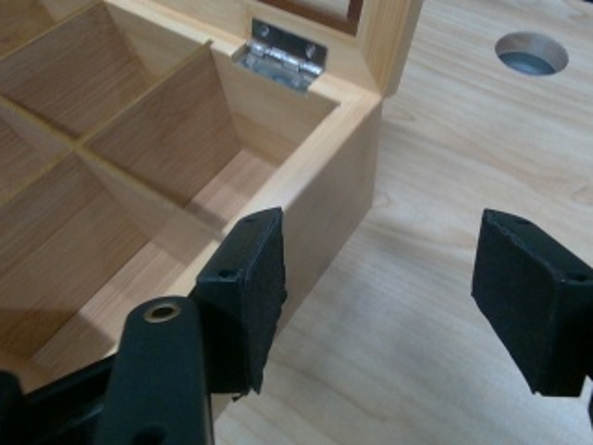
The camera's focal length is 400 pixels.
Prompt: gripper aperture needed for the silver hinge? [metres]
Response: 0.019m.

